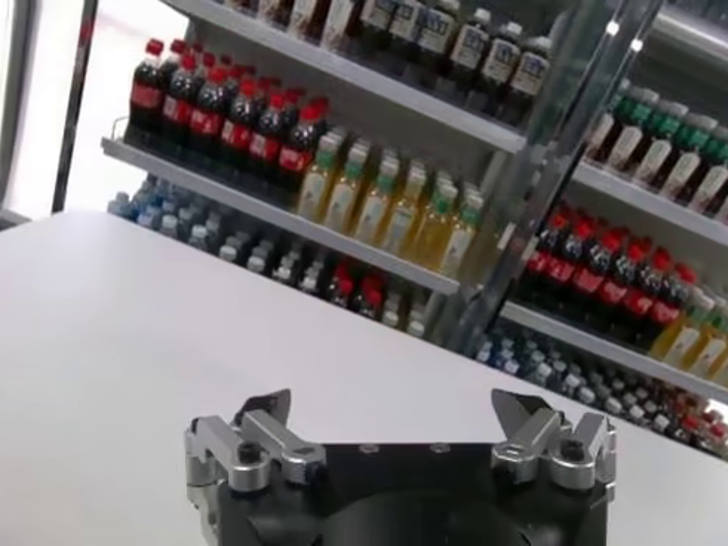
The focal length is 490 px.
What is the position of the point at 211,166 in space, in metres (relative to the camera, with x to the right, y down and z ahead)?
(-0.356, -0.246, 1.142)

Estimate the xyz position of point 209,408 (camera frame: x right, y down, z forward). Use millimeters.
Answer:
(-126, 110, 396)

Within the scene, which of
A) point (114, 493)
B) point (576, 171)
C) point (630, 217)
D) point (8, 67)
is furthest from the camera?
point (8, 67)

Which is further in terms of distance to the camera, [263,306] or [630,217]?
[630,217]

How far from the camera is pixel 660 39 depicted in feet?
3.525

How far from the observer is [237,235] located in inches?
51.01

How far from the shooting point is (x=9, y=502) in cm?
27.4

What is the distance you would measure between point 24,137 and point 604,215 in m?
2.015

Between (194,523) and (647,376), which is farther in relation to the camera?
(647,376)

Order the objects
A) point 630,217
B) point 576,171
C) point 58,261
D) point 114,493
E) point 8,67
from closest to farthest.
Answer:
point 114,493
point 58,261
point 576,171
point 630,217
point 8,67

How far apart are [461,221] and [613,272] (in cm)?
38.5

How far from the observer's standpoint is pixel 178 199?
1333 mm

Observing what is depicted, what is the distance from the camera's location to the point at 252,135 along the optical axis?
1107mm

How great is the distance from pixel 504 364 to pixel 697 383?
0.473 meters

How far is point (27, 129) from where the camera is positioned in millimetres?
1785

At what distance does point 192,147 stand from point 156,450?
3.035 feet

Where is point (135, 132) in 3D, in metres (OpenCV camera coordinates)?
(-0.528, -0.323, 1.131)

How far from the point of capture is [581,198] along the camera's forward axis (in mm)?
1398

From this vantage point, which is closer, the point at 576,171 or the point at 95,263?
the point at 95,263

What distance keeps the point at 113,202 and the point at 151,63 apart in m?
0.351

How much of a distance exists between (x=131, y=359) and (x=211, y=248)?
2.720 feet

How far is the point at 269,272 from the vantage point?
1265 millimetres

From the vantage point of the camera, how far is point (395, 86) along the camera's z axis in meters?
1.049
